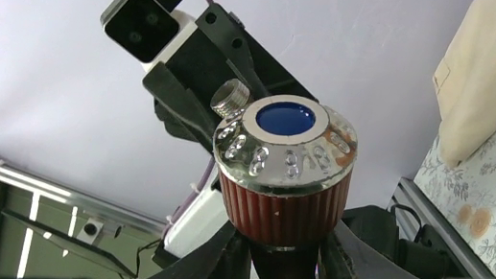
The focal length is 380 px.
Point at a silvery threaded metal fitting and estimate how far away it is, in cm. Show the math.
Location: (231, 96)
Edge pixels: (217, 113), (244, 85)
Apparent size = √((244 − 217)² + (113 − 85)²) = 39 px
Physical size ≈ 2.0 cm
Depth = focal length × physical size / apparent size = 380 × 2.0 / 39 = 19.5 cm
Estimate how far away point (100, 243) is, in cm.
80.7
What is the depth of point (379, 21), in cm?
68.4
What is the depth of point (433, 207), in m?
0.592
